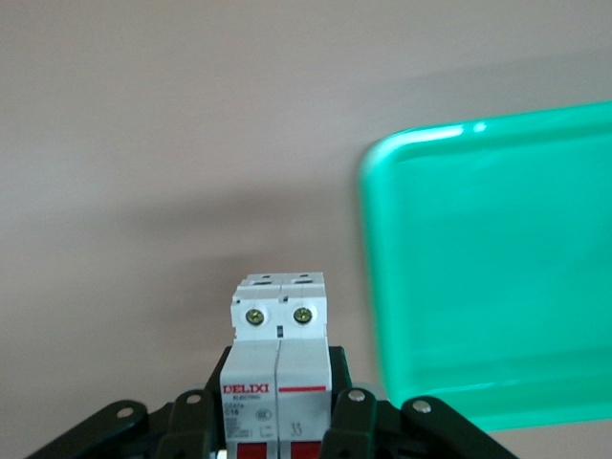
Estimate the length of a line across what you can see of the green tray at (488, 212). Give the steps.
Actual size: about 26.2 cm
Edge pixels: (483, 120), (511, 427)
Apparent size = sqrt((511 - 483)^2 + (427 - 120)^2) = 308 px
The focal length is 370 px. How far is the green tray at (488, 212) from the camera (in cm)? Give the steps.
Distance = focal length * actual size / apparent size = 370 * 26.2 / 308 = 31.5 cm
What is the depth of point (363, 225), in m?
0.306
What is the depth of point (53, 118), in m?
0.304
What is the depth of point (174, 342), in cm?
33.8
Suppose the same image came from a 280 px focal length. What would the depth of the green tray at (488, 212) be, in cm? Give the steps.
Distance = focal length * actual size / apparent size = 280 * 26.2 / 308 = 23.8 cm
